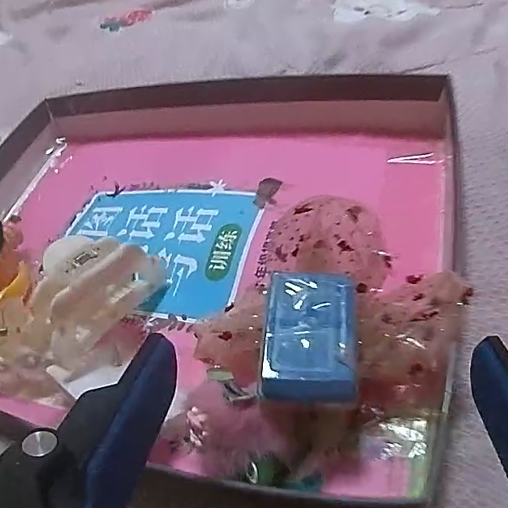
1. Give your best guess for how wide the blue block located at (307, 352) is. In millimetres, please.
The blue block located at (307, 352): about 29 millimetres.
2. Need depth of the blue block located at (307, 352) from the camera. In millimetres, please.
It's about 149 millimetres away.
